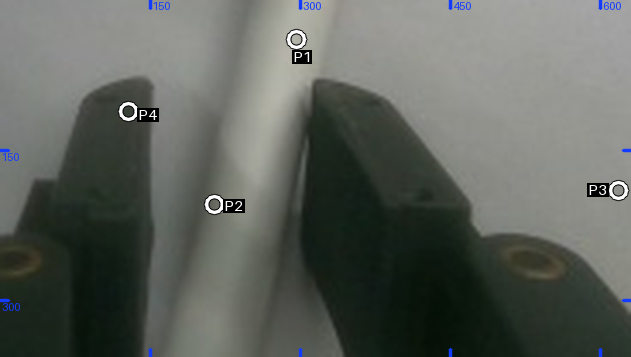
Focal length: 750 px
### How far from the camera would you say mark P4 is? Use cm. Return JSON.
{"result_cm": 8.6}

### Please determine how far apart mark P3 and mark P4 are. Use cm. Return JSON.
{"result_cm": 7.7}

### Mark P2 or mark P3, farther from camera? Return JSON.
{"result": "mark P3"}

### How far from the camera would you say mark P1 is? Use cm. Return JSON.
{"result_cm": 9.7}

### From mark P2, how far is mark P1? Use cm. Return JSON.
{"result_cm": 2.4}

